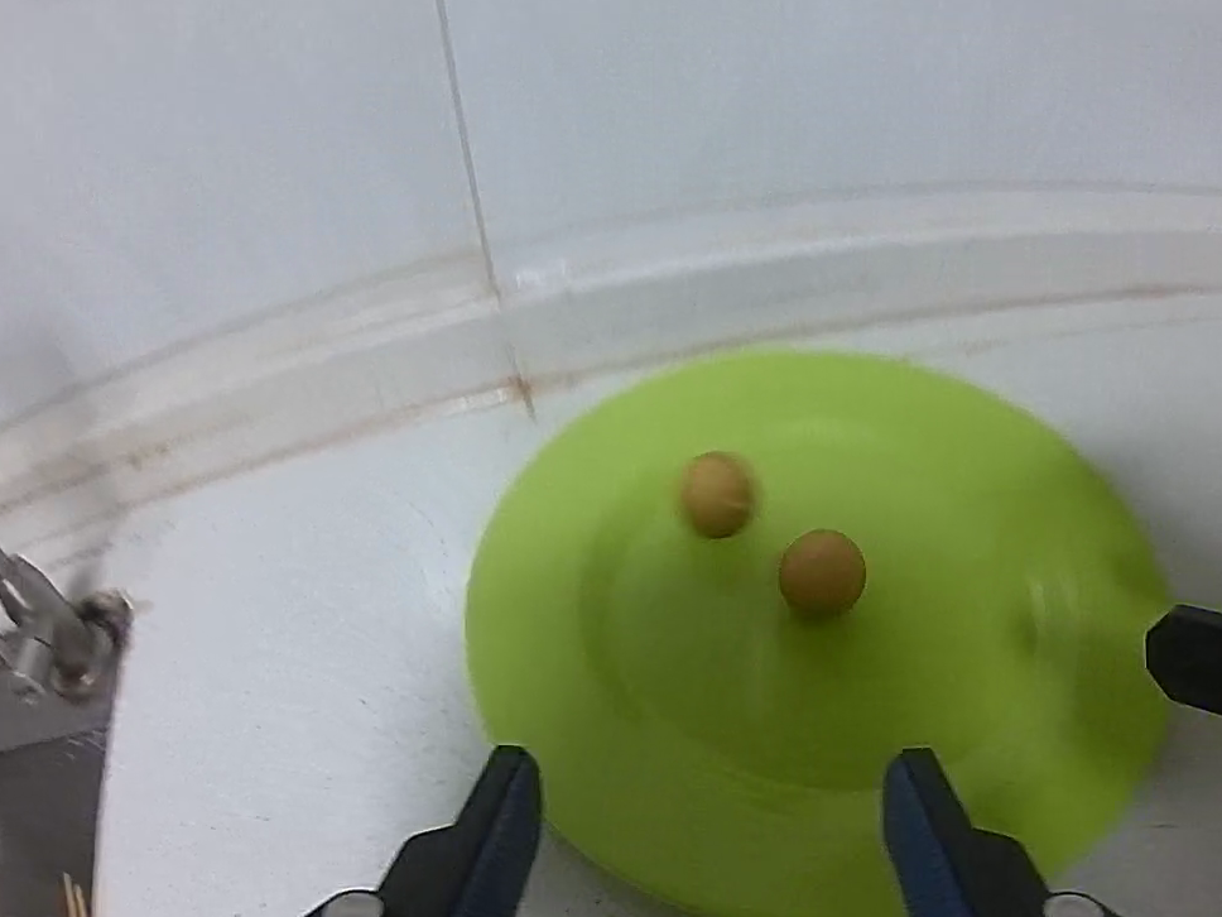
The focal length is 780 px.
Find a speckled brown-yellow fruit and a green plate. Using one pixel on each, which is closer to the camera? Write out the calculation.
Speckled brown-yellow fruit: pixel (717, 488), depth: about 25.1 cm
Green plate: pixel (710, 738), depth: about 20.9 cm
Compare the depths: 20.9 < 25.1
Answer: green plate
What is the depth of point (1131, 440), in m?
0.294
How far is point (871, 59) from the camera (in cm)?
26.1
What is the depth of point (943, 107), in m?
0.284
